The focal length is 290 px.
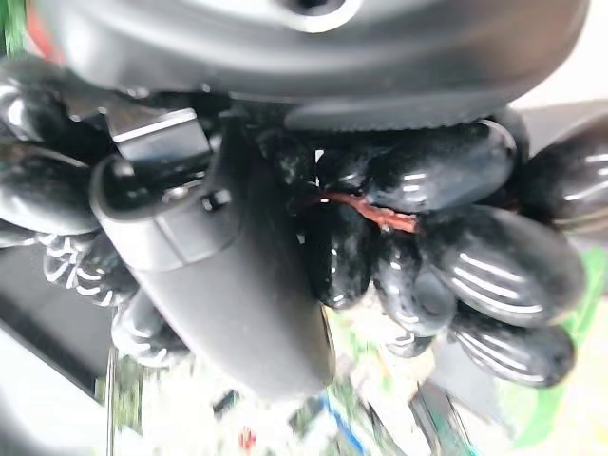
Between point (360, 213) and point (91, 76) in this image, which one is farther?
point (360, 213)

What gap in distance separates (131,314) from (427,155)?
0.296ft

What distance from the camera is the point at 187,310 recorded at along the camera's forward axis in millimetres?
64

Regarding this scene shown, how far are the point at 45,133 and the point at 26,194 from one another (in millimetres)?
18

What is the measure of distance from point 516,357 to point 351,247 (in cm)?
5.2

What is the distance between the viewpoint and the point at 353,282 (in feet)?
0.256

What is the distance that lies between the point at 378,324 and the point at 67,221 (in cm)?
9.8

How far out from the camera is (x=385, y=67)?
0.043 m

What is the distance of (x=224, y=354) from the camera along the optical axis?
0.073m

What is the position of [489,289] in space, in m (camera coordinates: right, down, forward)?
(0.042, 0.011, 0.063)

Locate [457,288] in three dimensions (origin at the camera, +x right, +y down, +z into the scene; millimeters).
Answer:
(37, 12, 67)

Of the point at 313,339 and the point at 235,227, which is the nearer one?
the point at 235,227

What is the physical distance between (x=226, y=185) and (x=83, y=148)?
58mm

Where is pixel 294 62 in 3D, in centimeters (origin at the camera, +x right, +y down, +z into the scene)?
(-0.1, -2.6, 4.1)

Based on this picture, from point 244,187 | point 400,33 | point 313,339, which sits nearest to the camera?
point 400,33

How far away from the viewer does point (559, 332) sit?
7.4cm

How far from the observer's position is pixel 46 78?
0.243 ft

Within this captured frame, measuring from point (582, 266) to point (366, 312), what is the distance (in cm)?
5.7

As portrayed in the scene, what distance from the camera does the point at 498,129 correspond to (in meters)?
0.067

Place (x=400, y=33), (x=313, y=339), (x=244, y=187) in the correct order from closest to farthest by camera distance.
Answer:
(x=400, y=33), (x=244, y=187), (x=313, y=339)

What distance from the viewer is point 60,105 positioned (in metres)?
0.075

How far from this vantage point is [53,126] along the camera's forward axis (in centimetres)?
7.6

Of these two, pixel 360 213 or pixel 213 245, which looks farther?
pixel 360 213
